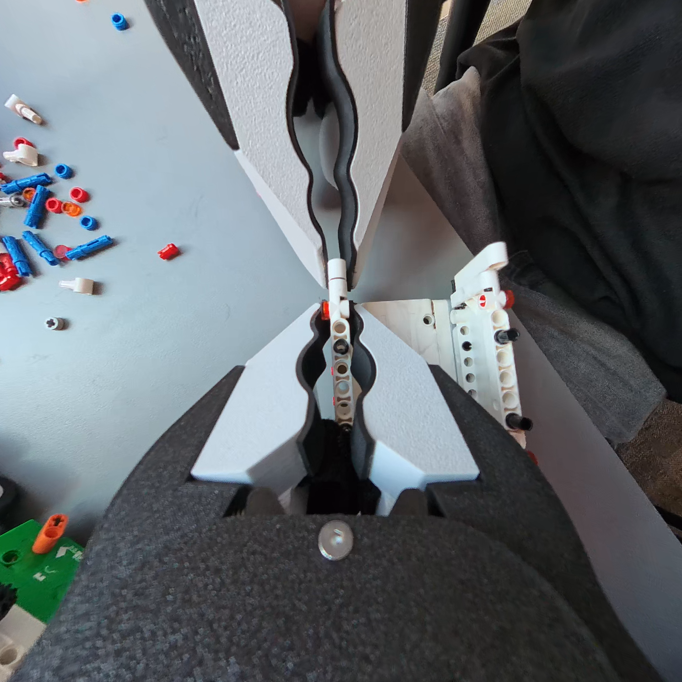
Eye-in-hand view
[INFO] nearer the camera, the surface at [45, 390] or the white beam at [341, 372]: the white beam at [341, 372]
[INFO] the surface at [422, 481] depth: 6.4 cm
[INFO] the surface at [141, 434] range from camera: 15.9 cm
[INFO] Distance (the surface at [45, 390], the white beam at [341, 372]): 17.1 cm
